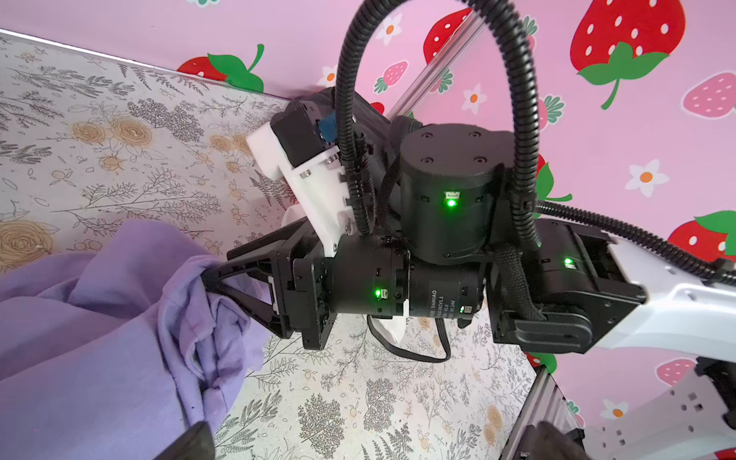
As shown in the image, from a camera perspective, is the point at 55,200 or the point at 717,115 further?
the point at 717,115

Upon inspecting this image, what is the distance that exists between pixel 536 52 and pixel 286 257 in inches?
29.39

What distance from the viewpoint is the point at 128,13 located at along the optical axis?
1.393 feet

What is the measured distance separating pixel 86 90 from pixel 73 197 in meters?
0.146

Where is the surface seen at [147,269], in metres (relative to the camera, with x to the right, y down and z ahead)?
(-0.178, 0.031, 0.265)

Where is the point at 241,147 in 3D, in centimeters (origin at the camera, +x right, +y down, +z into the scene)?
(-19.1, -11.5, 50.5)

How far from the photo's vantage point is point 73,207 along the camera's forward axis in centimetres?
31.9

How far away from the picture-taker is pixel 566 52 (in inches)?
26.65

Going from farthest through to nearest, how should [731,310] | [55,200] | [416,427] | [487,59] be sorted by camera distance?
1. [487,59]
2. [416,427]
3. [55,200]
4. [731,310]

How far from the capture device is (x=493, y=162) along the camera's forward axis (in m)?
0.143

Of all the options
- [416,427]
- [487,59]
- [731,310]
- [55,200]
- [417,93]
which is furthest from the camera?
[417,93]

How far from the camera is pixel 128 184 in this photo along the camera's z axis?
36.5 centimetres

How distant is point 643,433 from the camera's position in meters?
0.344

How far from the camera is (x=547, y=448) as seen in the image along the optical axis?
0.265 feet

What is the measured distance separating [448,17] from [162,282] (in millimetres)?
736

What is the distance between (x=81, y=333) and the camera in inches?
8.81

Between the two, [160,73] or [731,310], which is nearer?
[731,310]

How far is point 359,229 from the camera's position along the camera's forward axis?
20.1cm

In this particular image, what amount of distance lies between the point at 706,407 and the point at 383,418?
1.078ft

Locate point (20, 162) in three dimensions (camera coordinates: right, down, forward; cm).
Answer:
(-32.3, -5.9, 31.3)

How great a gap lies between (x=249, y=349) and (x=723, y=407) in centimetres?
41.4

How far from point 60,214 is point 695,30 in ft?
3.036

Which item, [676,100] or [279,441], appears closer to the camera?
[279,441]
